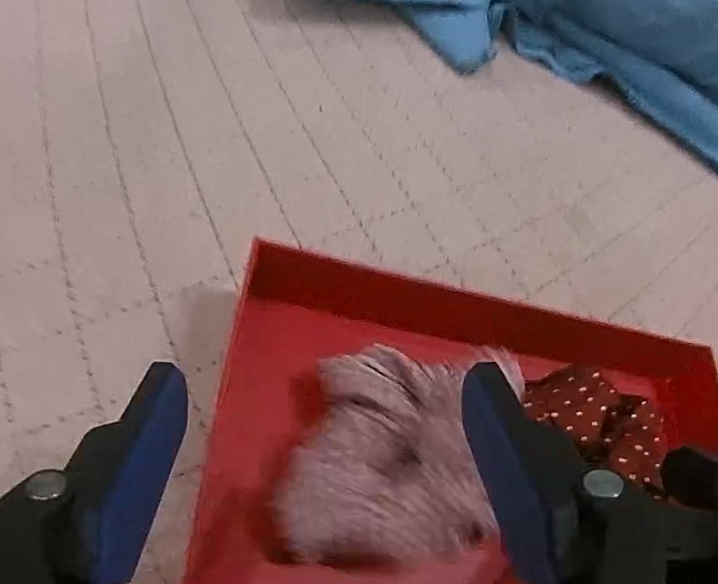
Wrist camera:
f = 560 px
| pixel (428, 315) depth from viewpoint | 0.23 metres. |
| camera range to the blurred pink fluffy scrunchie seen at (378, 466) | 0.18 metres. |
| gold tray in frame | No. |
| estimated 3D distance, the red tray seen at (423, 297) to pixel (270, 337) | 0.06 metres. |
